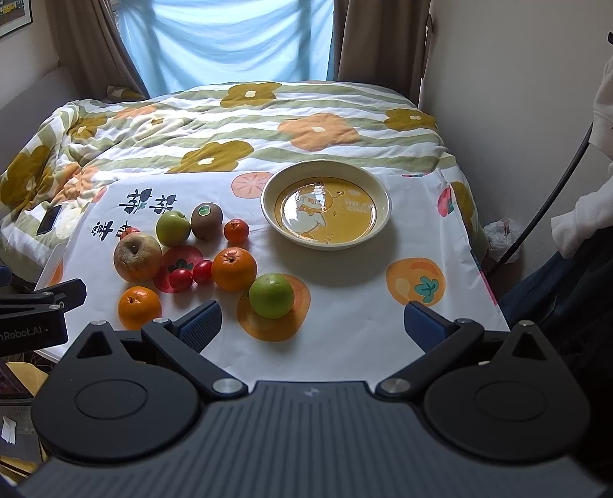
camera range to the point at 212,280 = 14.5 inches
the point at 85,365 distance from viewpoint = 2.0 inches
further back: the point at 212,55 or the point at 399,248 = The point at 212,55
measured distance the point at 349,225 to the point at 85,365 = 15.8 inches
the point at 456,110 distance to camera = 41.6 inches
the point at 349,225 z distance from camera = 16.9 inches
distance camera to the point at 86,348 = 2.5 inches
